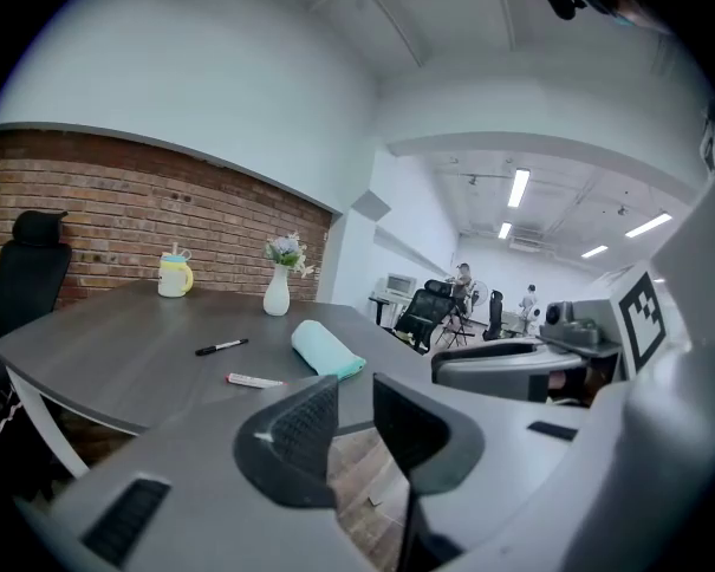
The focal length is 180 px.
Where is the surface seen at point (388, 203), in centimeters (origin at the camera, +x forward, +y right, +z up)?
(154.5, 27.9, 75.2)

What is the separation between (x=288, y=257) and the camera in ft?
2.021

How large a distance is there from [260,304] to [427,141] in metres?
1.681

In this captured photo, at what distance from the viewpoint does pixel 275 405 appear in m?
0.060

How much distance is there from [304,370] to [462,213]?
215.77 inches

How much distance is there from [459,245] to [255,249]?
5.856 metres

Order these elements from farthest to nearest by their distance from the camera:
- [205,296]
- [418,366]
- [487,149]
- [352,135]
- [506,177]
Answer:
[506,177] > [352,135] > [487,149] > [205,296] > [418,366]

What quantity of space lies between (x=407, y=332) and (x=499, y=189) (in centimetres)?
354.4

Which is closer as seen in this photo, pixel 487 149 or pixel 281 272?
pixel 281 272

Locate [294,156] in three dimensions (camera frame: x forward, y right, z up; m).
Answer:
(0.999, -0.410, 0.854)

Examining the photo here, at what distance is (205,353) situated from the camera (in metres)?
0.309

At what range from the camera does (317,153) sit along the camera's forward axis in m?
1.118

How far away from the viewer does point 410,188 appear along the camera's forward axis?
238.8 centimetres

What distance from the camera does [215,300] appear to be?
62.4cm

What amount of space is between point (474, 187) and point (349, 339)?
4143 millimetres

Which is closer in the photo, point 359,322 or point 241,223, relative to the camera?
point 359,322

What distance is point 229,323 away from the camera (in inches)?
19.18

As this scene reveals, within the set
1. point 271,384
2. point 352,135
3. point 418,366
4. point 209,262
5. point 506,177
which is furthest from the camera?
point 506,177

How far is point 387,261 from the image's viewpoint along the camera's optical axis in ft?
8.389

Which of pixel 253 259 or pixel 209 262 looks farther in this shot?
pixel 253 259

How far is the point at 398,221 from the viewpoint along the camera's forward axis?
7.415ft

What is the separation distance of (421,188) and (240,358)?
3.209m

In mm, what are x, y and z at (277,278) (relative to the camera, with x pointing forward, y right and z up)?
(657, -310, 31)
